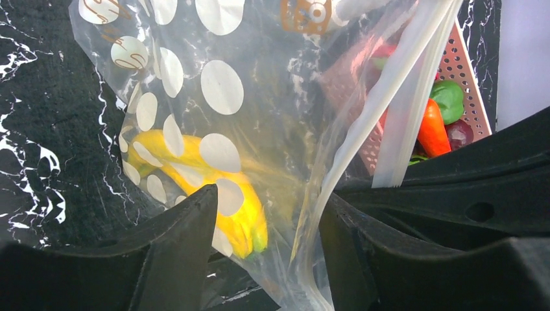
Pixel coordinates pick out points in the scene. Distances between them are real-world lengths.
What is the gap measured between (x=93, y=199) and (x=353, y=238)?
0.974ft

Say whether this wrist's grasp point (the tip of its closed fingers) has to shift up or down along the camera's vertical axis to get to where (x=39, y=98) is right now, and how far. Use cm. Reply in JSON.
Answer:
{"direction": "up", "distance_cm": 7.4}

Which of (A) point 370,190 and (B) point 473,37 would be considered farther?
(B) point 473,37

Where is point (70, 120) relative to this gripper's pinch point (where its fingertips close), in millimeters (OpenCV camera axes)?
(-196, -55, 125)

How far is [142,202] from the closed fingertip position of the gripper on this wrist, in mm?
222

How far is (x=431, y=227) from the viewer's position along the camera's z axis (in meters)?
0.125

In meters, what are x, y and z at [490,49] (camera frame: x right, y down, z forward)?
(0.468, -0.231, 0.588)

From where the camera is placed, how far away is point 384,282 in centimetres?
6.4

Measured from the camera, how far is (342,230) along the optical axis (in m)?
0.099

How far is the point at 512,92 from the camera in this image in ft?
2.121

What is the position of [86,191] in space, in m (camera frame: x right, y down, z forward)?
(-0.191, 0.035, 0.289)

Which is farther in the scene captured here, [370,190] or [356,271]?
[370,190]

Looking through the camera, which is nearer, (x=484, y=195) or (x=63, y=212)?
(x=484, y=195)

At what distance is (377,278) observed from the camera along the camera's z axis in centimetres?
6.8

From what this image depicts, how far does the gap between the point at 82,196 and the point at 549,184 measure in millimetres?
350

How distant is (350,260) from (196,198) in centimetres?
6.8

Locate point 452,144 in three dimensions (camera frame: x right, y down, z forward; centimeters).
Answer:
(30.7, -2.3, 46.7)

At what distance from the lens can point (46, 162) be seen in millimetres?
271

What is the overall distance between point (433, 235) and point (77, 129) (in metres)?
0.315

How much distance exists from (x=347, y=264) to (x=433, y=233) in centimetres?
5.9

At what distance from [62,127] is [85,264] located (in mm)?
291

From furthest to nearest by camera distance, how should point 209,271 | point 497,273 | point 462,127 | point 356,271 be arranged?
point 462,127 > point 209,271 > point 356,271 > point 497,273

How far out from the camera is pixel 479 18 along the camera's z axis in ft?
1.824

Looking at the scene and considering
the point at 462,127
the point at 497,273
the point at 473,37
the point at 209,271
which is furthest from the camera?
the point at 473,37

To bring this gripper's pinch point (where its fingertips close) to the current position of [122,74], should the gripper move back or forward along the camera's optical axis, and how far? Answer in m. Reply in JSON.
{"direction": "forward", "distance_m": 0.126}

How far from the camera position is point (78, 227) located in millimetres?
290

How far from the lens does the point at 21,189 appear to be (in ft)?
0.868
